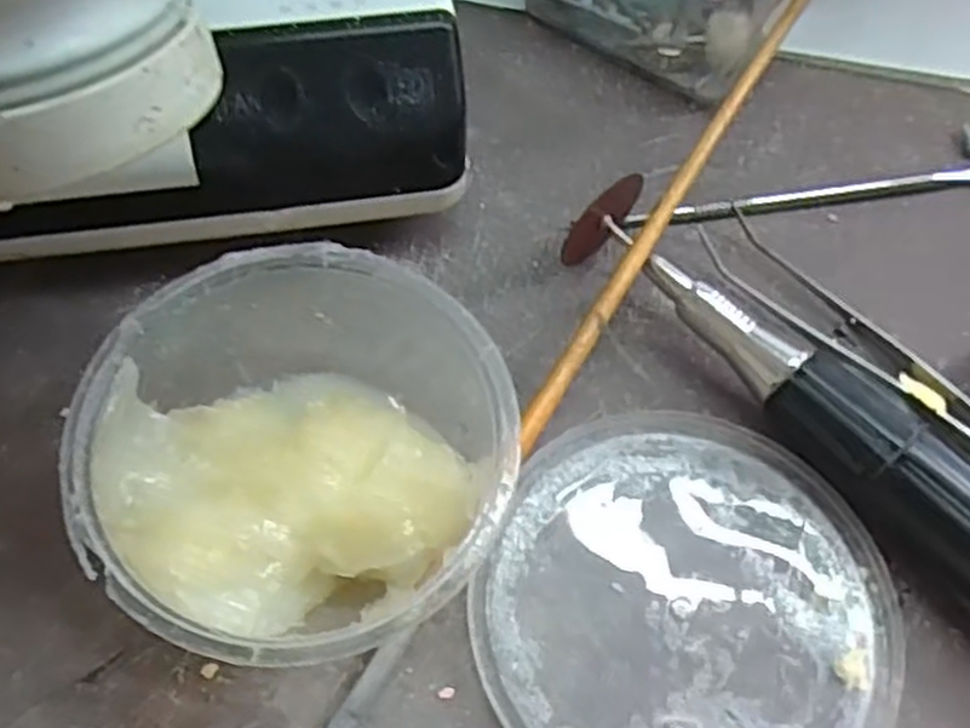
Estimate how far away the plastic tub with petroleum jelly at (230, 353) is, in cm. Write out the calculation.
Endpoints: (59, 454), (519, 454)
Actual size: about 11.6 cm
Size in the image = 519 - 59 = 460 px
Focal length: about 900 px
Distance from the camera = focal length * actual size / size in the image = 900 * 11.6 / 460 = 22.7 cm
